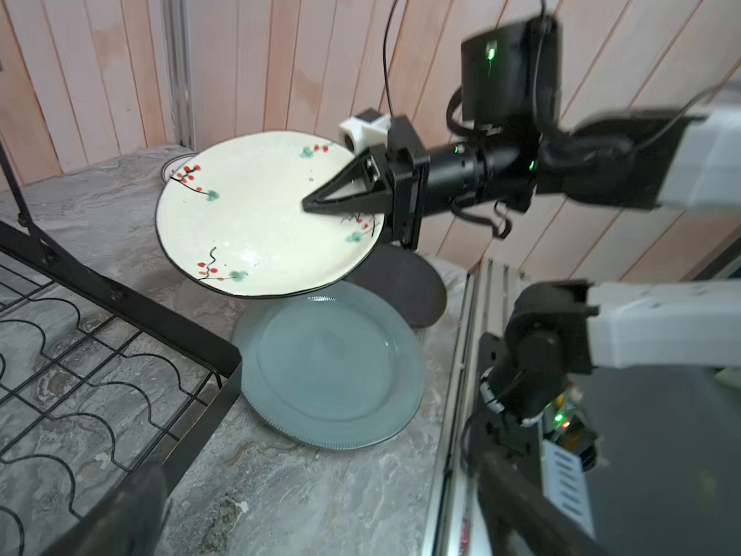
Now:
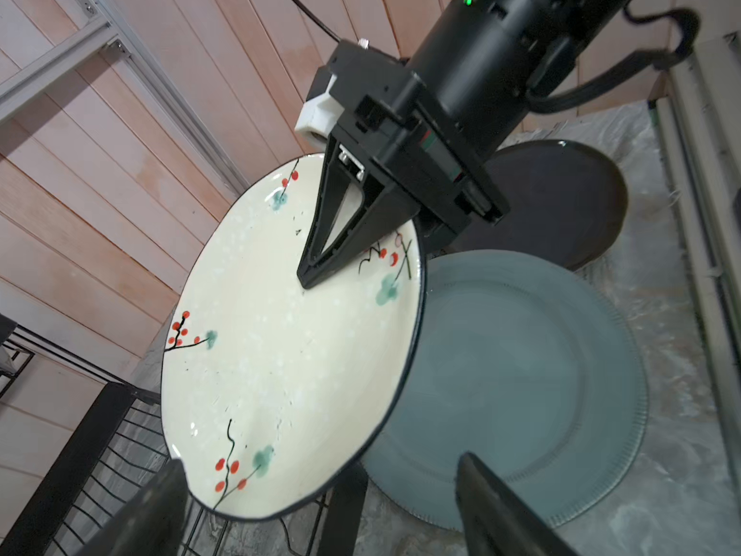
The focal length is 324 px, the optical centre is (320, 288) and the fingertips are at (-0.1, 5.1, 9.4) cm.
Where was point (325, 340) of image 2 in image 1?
[306, 241]
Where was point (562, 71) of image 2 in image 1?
[467, 204]
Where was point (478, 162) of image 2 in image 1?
[421, 214]
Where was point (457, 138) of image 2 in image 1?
[423, 196]
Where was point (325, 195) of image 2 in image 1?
[346, 173]
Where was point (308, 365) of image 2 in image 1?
[289, 247]
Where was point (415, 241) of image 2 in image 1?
[381, 225]
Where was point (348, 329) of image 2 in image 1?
[323, 243]
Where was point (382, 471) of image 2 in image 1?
[254, 391]
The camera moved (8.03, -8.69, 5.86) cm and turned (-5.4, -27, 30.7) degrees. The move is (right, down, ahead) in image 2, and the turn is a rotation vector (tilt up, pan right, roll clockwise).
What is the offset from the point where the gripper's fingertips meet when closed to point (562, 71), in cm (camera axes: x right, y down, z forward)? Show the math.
Match in image 1: (467, 204)
Lens distortion: small
Without the rotation = (467, 204) rotated by (5.4, 27, -30.7) degrees = (609, -13)
Shift in y = -13 - 71 = -84 px
Pixels from centre = -13 - 288 = -301 px
Depth = (focal length * move down - pixels from centre * move ahead) / shift = (324 * (-8.69) - (-301) * 5.86) / (-84) = (-2815.56 - (-1763.86)) / (-84) = -1051.7 / (-84) = 12.5 cm
Right of the camera: about 9.3 cm
Down from the camera: about -7.8 cm
From the fingertips = (right, down, depth) - fingertips = (9.3, -7.8, 12.5) - (-0.1, 5.1, 9.4) = (9.4, -12.9, 3.1) cm
Between the fingers? no
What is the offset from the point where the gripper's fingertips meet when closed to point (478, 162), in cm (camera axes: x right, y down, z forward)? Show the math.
Match in image 1: (421, 214)
Lens distortion: small
Without the rotation = (421, 214) rotated by (5.4, 27, -30.7) degrees = (546, 52)
Shift in y = 52 - 162 = -110 px
Pixels from centre = 52 - 288 = -236 px
Depth = (focal length * move down - pixels from centre * move ahead) / shift = (324 * (-8.69) - (-236) * 5.86) / (-110) = (-2815.56 - (-1382.96)) / (-110) = -1432.6 / (-110) = 13.0 cm
Right of the camera: about 6.4 cm
Down from the camera: about -4.8 cm
From the fingertips = (right, down, depth) - fingertips = (6.4, -4.8, 13.0) - (-0.1, 5.1, 9.4) = (6.5, -9.9, 3.6) cm
Between the fingers? no
